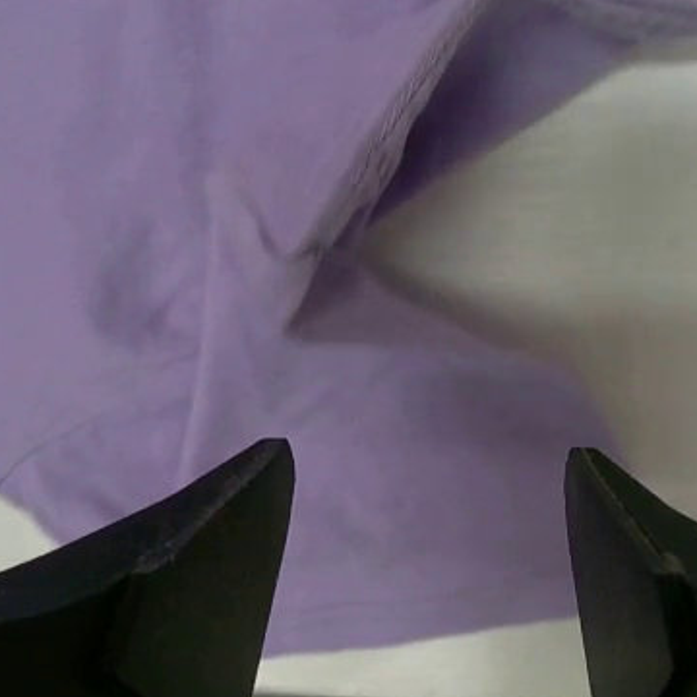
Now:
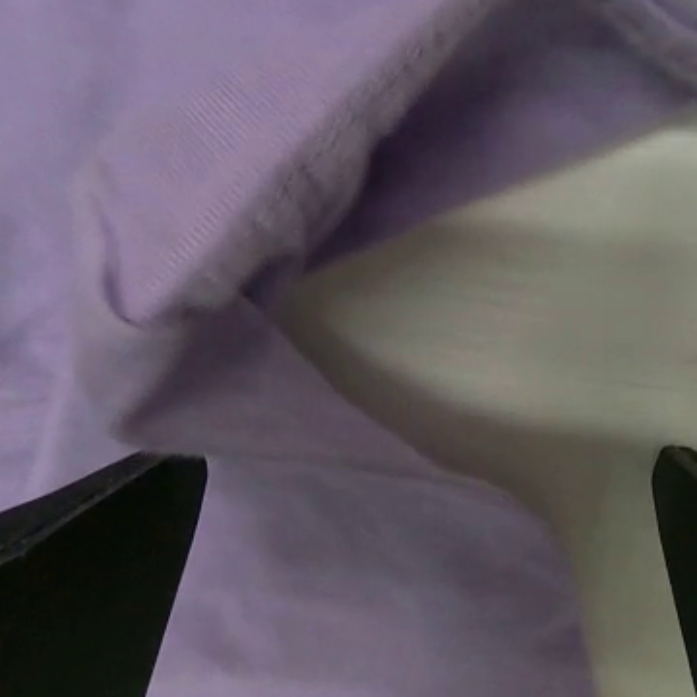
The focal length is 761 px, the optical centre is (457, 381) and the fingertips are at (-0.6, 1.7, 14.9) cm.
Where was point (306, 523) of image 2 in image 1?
[401, 419]
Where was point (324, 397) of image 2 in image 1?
[405, 315]
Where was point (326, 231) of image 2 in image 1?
[384, 187]
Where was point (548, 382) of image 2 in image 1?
[571, 273]
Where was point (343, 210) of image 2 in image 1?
[394, 170]
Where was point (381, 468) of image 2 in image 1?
[454, 365]
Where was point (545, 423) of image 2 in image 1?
[573, 305]
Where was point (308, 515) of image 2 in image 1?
[402, 412]
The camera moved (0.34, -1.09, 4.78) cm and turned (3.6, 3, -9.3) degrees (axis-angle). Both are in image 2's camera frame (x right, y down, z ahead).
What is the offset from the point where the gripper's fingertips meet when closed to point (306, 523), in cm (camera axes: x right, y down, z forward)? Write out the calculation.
In image 1: (401, 419)
Lens distortion: small
Without the rotation = (401, 419) rotated by (-3.6, -3, 9.3) degrees = (351, 454)
Parallax in y = 454 - 523 = -69 px
Pixels from centre = 454 - 381 = 73 px
Depth = (focal length * move down - pixels from centre * move ahead) / parallax = (761 * (-1.09) - 73 * 4.78) / (-69) = (-829.49 - 348.94) / (-69) = -1178.43 / (-69) = 17.1 cm
Right of the camera = (x - centre x) * depth / focal length = (306 - 457) * 17.1 / 761 = -3.4 cm
Down from the camera = (y - centre y) * depth / focal length = (523 - 381) * 17.1 / 761 = 3.2 cm
From the fingertips = (right, down, depth) - fingertips = (-3.4, 3.2, 17.1) - (-0.6, 1.7, 14.9) = (-2.8, 1.5, 2.2) cm
If I closed now, would that point be between the fingertips? no
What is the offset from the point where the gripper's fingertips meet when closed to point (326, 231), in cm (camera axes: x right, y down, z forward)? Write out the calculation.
In image 1: (384, 187)
Lens distortion: small
Without the rotation = (384, 187) rotated by (-3.6, -3, 9.3) degrees = (373, 224)
Parallax in x = 373 - 326 = 47 px
Pixels from centre = 373 - 457 = -84 px
Depth = (focal length * move right - pixels from centre * move ahead) / parallax = (761 * 0.34 - (-84) * 4.78) / 47 = (258.74 - (-401.52)) / 47 = 660.26 / 47 = 14.0 cm
Right of the camera = (x - centre x) * depth / focal length = (326 - 457) * 14.0 / 761 = -2.4 cm
Down from the camera = (y - centre y) * depth / focal length = (231 - 381) * 14.0 / 761 = -2.8 cm
From the fingertips = (right, down, depth) - fingertips = (-2.4, -2.8, 14.0) - (-0.6, 1.7, 14.9) = (-1.8, -4.5, -0.9) cm
If I closed now, would that point be between the fingertips? no
